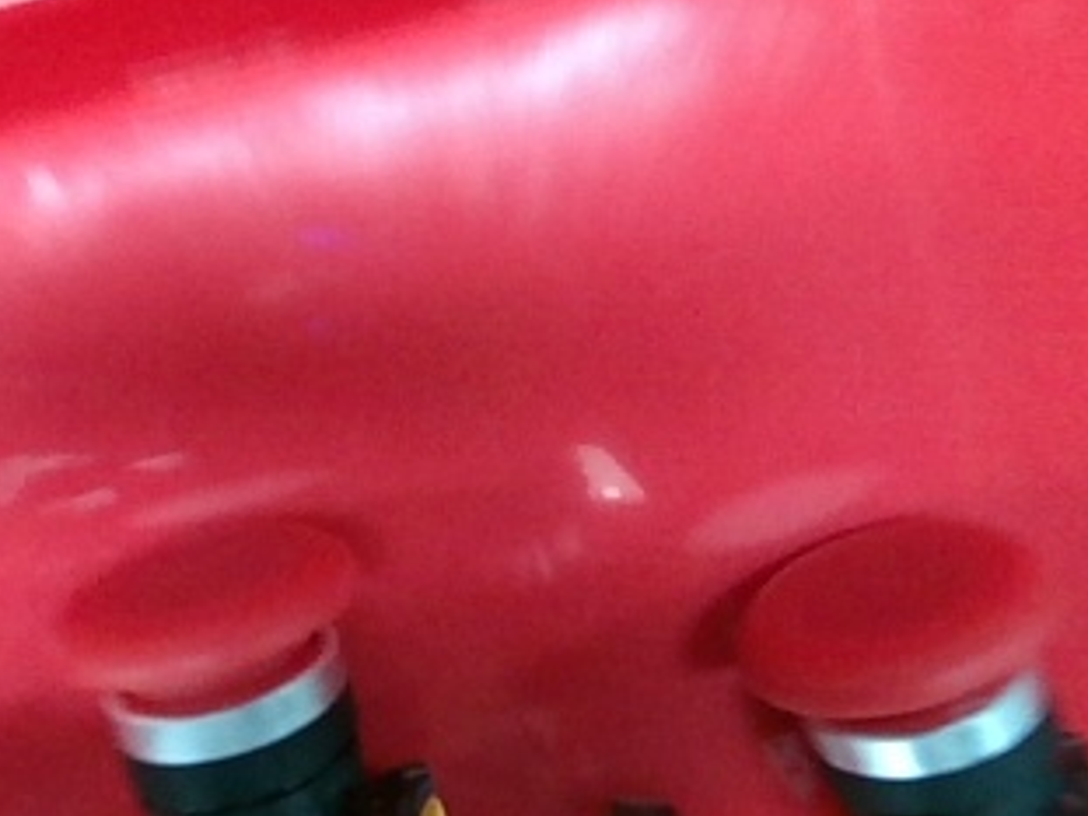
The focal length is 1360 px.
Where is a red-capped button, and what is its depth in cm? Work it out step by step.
Position in the image: (900, 618)
Edges: (742, 672), (1038, 574)
Size in pixels = sqrt((1038 - 742)^2 + (672 - 574)^2) = 312 px
True size: about 3.7 cm
Depth = focal length * true size / size in pixels = 1360 * 3.7 / 312 = 16.1 cm
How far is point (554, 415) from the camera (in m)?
0.181
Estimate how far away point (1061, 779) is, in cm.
16.1
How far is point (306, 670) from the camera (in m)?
0.155
